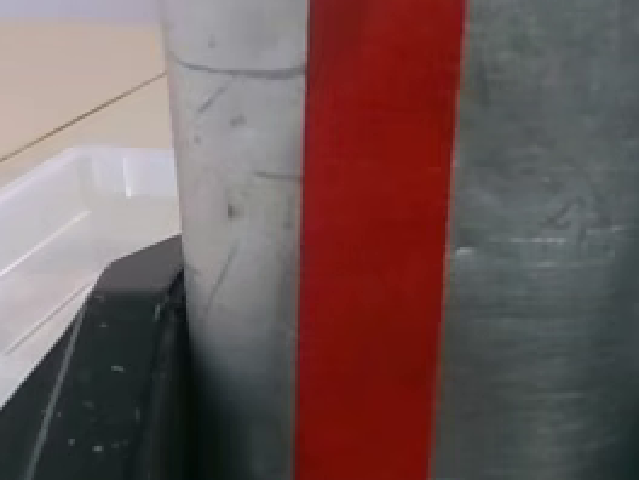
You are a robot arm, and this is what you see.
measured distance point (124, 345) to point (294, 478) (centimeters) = 1.6
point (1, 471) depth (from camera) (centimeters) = 6.3
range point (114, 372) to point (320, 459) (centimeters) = 1.6
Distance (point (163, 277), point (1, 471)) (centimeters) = 2.2
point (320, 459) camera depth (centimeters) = 6.7
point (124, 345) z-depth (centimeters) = 7.2
